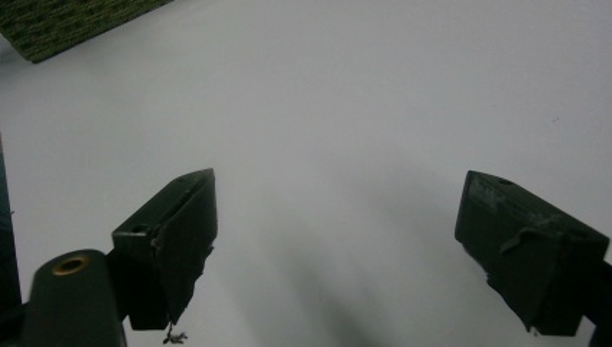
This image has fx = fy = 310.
distance camera the spot at (85, 107) -> 28.1 centimetres
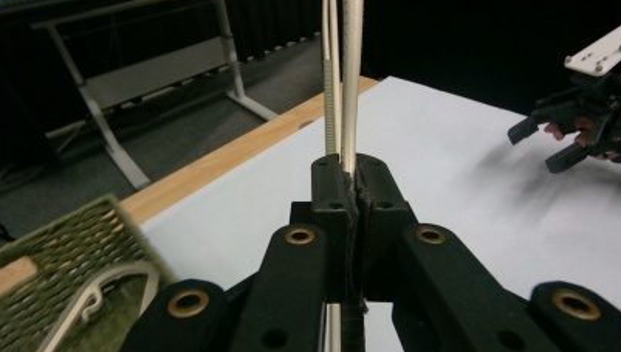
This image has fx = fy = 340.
distance camera the spot at (169, 50) -> 203.5 centimetres
